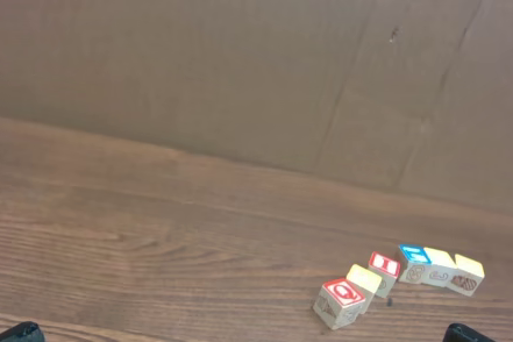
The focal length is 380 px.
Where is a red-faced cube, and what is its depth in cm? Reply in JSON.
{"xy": [340, 301], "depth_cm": 32.3}
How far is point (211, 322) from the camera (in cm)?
31.3
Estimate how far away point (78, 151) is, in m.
0.534
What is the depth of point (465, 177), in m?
0.632
